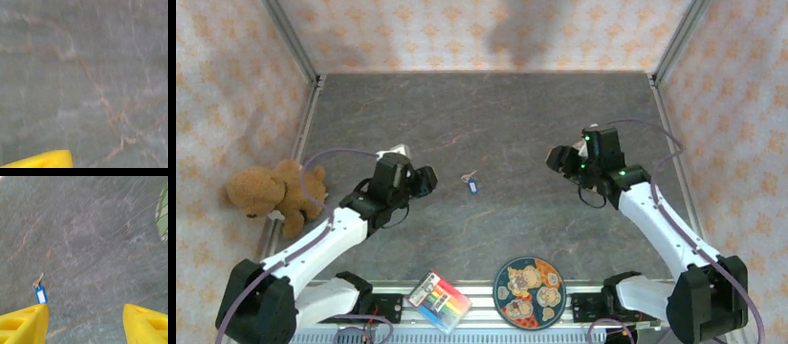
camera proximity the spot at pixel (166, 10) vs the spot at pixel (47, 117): The spot at pixel (47, 117).
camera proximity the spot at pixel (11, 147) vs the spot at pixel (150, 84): The spot at pixel (11, 147).
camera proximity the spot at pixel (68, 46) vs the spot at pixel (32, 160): The spot at pixel (32, 160).
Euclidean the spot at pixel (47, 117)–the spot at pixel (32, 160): 11.2 cm.
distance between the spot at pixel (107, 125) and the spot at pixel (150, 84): 4.3 cm.
